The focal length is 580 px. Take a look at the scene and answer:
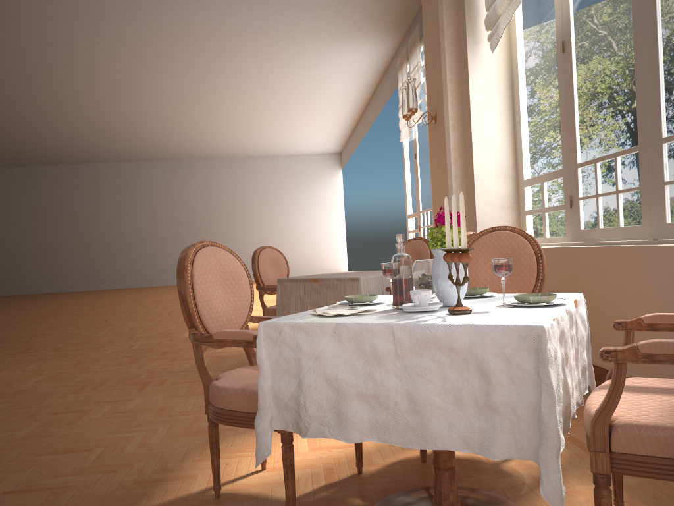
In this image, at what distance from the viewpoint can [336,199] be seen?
1912cm

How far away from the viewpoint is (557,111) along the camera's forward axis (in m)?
3.91

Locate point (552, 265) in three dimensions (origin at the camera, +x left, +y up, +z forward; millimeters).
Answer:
(-1387, -33, 3756)

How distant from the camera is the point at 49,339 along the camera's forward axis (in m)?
6.87

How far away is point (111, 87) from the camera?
413 inches

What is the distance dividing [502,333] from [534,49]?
3.49 meters

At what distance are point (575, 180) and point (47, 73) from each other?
8926 millimetres

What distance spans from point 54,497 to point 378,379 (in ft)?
4.88

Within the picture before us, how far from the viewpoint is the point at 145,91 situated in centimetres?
1087

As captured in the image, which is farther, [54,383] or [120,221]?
[120,221]

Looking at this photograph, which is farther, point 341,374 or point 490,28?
point 490,28

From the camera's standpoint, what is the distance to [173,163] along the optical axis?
18.7 meters

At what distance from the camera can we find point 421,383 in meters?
1.41

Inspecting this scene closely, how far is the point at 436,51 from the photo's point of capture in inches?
193

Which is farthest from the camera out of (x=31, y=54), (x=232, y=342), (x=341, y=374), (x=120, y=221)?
(x=120, y=221)

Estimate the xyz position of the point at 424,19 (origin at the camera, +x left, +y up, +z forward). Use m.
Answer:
(-0.78, 2.15, 5.23)

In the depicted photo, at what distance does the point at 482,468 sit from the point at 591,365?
0.61 meters

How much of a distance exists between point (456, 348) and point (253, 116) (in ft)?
41.6

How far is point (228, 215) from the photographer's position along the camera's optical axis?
18.8 metres

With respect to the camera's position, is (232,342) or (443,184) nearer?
(232,342)

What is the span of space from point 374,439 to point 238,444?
137 cm

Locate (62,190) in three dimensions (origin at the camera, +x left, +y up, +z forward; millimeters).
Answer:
(8655, 2204, 18383)

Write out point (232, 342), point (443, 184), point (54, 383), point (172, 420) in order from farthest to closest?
point (443, 184)
point (54, 383)
point (172, 420)
point (232, 342)
